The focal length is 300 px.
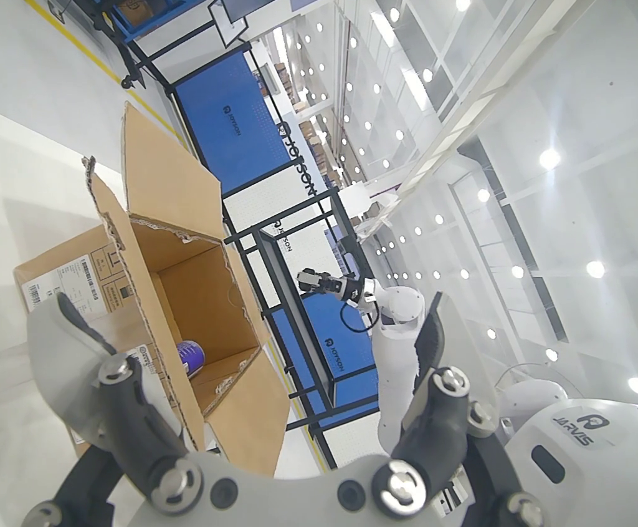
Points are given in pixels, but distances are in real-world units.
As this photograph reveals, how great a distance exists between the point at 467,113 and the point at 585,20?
158.7cm

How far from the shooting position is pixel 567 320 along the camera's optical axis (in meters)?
4.787

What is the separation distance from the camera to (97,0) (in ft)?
6.951

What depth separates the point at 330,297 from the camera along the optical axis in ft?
10.959

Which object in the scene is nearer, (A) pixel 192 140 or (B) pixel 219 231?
(B) pixel 219 231

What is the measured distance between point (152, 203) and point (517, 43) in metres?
4.483

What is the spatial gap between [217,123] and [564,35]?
382.3 cm

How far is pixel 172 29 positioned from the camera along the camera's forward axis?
2.854m

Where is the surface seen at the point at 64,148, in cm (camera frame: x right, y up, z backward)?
(-43.1, 19.8, -46.2)

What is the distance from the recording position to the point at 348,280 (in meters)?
0.677

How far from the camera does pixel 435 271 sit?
6345mm

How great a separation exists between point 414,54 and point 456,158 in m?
1.702

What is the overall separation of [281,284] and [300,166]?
250.9 centimetres

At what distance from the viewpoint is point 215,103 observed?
11.225ft

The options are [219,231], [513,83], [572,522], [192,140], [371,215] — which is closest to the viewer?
[572,522]

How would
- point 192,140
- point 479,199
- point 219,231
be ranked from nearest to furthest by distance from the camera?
point 219,231 < point 192,140 < point 479,199

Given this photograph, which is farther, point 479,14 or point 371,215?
point 371,215

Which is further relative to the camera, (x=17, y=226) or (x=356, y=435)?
(x=356, y=435)

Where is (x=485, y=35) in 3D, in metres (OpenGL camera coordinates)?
(2.033, 2.778, -3.802)

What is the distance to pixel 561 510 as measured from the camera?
0.316 metres

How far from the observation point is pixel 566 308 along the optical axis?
4.719m

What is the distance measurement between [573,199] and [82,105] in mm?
5124

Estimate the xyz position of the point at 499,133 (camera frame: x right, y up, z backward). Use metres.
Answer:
(2.583, 1.864, -4.532)
